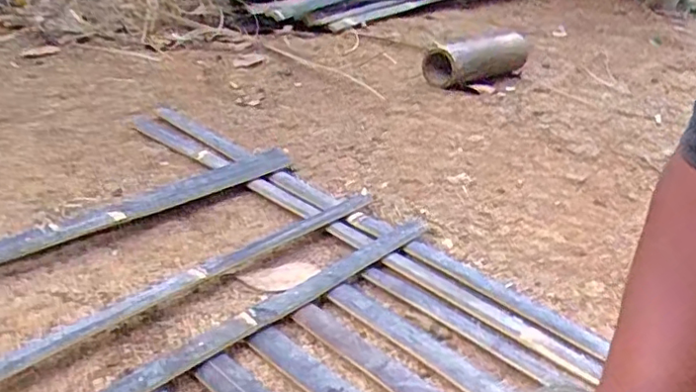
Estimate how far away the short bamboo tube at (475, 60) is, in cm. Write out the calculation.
Opposite edges: (421, 70), (529, 50)
Physical span: about 26.6 cm
Apparent span = sqrt((529 - 421)^2 + (70 - 50)^2) = 110 px
Focal length: about 600 px
Depth = focal length * physical span / apparent span = 600 * 26.6 / 110 = 145.1 cm
